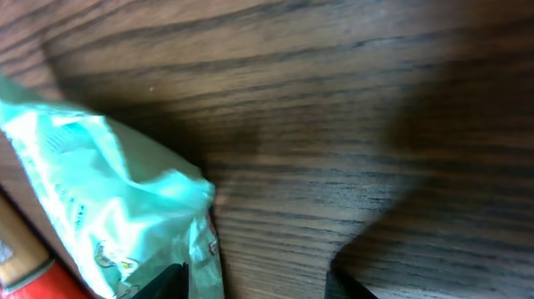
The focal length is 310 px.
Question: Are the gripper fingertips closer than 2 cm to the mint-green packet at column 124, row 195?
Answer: No.

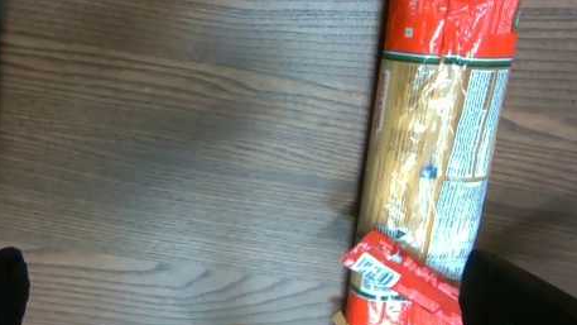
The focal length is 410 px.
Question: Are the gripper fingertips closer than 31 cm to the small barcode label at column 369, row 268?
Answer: Yes.

